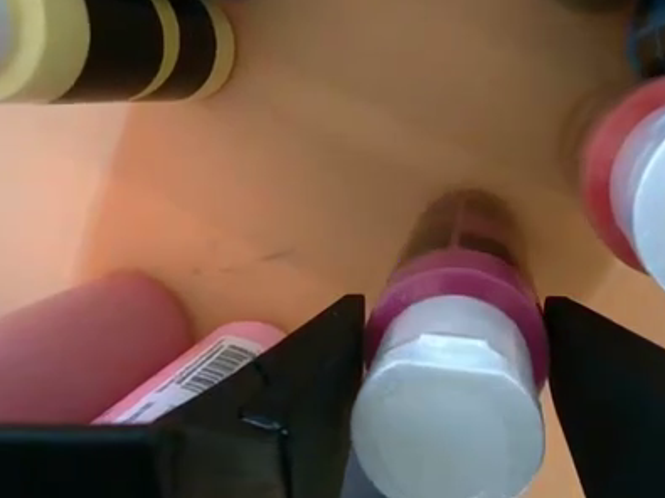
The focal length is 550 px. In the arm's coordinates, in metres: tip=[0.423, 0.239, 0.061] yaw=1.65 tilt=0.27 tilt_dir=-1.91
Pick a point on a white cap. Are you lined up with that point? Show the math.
White cap: at (452, 312)
Spot straight below the gripper: (452, 319)
Offset right in the image ≈ 0.004 m
Offset up in the image ≈ 0.012 m
Image right, in the arm's axes = (cos(yaw), sin(yaw)) = (cos(1.65), sin(1.65)) = (-0.079, 0.997)
Image up, in the arm's axes = (-sin(yaw), cos(yaw)) = (-0.997, -0.079)
Move = offset right × image right + offset up × image up = 0.004 × (-0.079, 0.997) + 0.012 × (-0.997, -0.079) = (-0.012, 0.003) m
Target = tip + move = (0.423, 0.239) + (-0.012, 0.003) = (0.411, 0.242) m
Distance to move = √((-0.012)² + 0.003²) = 0.012 m
Lined up (within 0.02 m)? 0.012 < 0.02, so yes
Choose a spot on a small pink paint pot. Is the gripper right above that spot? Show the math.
Small pink paint pot: at (446, 419)
Spot straight below the gripper: (452, 319)
Offset right in the image ≈ 0.005 m
Offset up in the image ≈ 0.003 m
Image right, in the arm's axes = (cos(yaw), sin(yaw)) = (cos(1.65), sin(1.65)) = (-0.079, 0.997)
Image up, in the arm's axes = (-sin(yaw), cos(yaw)) = (-0.997, -0.079)
Move = offset right × image right + offset up × image up = 0.005 × (-0.079, 0.997) + 0.003 × (-0.997, -0.079) = (-0.003, 0.005) m
Target = tip + move = (0.423, 0.239) + (-0.003, 0.005) = (0.420, 0.244) m
Distance to move = √((-0.003)² + 0.005²) = 0.006 m
Lined up (within 0.02 m)? 0.006 < 0.02, so yes
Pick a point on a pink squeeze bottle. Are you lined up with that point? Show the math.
Pink squeeze bottle: at (19, 362)
Spot straight below the gripper: (452, 319)
Offset right in the image ≈ -0.111 m
Offset up in the image ≈ -0.022 m
Image right, in the arm's axes = (cos(yaw), sin(yaw)) = (cos(1.65), sin(1.65)) = (-0.079, 0.997)
Image up, in the arm's axes = (-sin(yaw), cos(yaw)) = (-0.997, -0.079)
Move = offset right × image right + offset up × image up = -0.111 × (-0.079, 0.997) + (-0.022) × (-0.997, -0.079) = (0.031, -0.109) m
Target = tip + move = (0.423, 0.239) + (0.031, -0.109) = (0.454, 0.130) m
Distance to move = √(0.031² + (-0.109)²) = 0.113 m
Lined up (within 0.02 m)? 0.113 ≥ 0.02, so no
